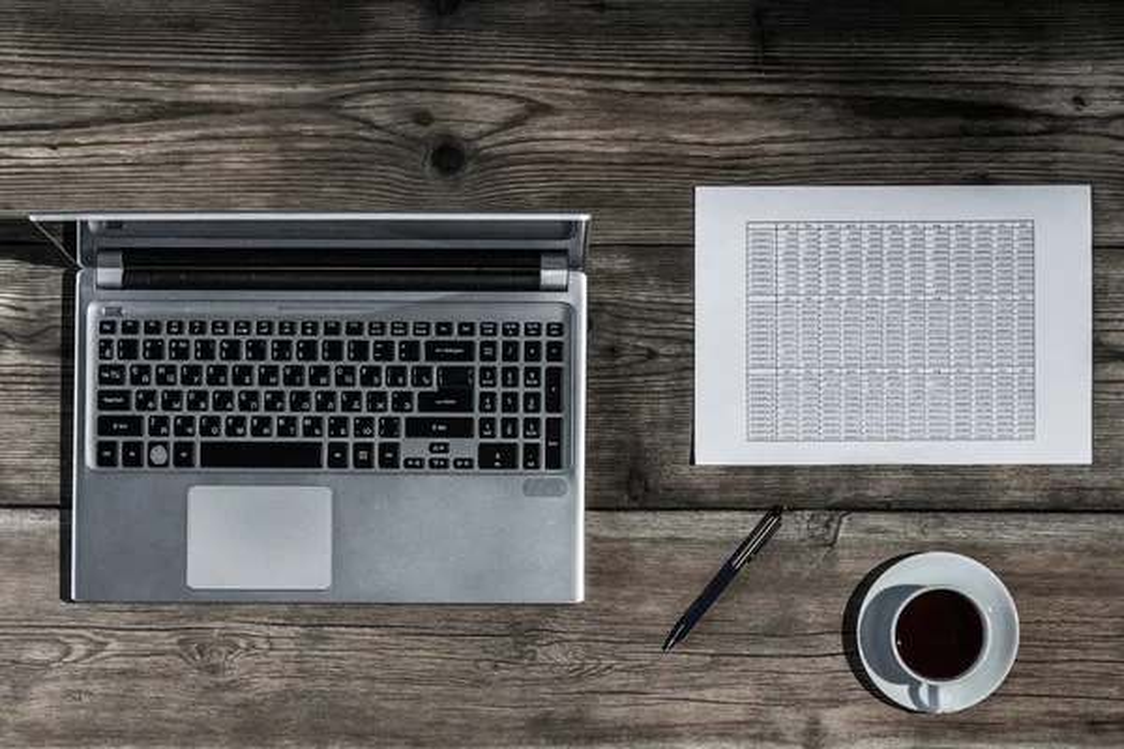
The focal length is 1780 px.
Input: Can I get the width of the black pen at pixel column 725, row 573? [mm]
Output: 11 mm
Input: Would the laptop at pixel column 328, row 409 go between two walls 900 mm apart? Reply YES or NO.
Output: YES
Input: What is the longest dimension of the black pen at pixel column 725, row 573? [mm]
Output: 138 mm
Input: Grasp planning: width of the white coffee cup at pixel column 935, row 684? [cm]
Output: 7.2 cm
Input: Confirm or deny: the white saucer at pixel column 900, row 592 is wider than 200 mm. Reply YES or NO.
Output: NO
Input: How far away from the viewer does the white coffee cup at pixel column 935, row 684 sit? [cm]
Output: 129.8 cm
